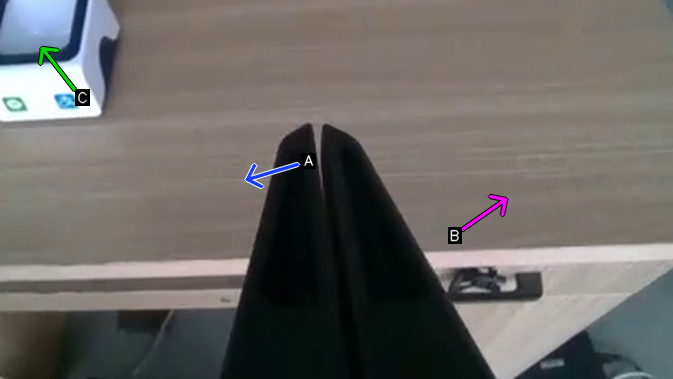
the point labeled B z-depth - 16.4in
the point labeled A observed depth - 16.2in
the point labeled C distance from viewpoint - 16.0in
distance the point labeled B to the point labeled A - 7.6in
